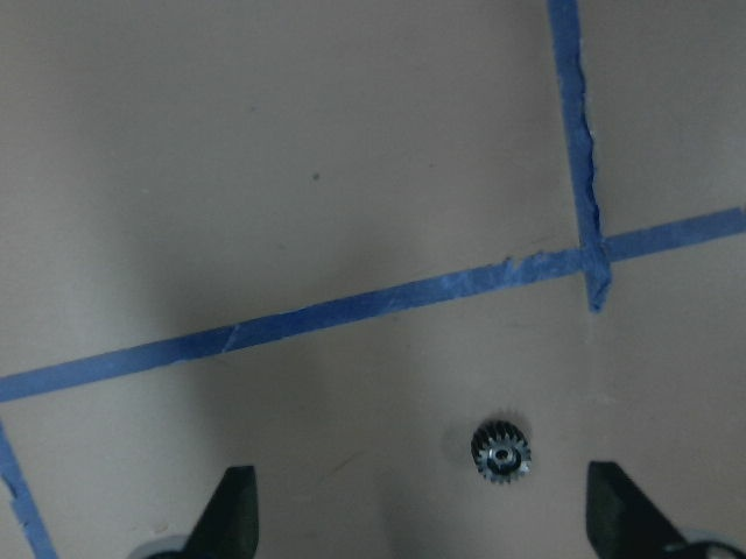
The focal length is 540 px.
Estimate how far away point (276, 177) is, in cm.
17.3
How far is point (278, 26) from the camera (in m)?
0.162
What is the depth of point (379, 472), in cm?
19.8
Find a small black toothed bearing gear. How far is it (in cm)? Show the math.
Position in the image: (501, 451)
Endpoints: (476, 463), (525, 438)
Size in the image = sqrt((525 - 476)^2 + (463 - 438)^2) = 55 px
Actual size: about 2.0 cm
Distance from the camera = focal length * actual size / size in the image = 540 * 2.0 / 55 = 19.6 cm
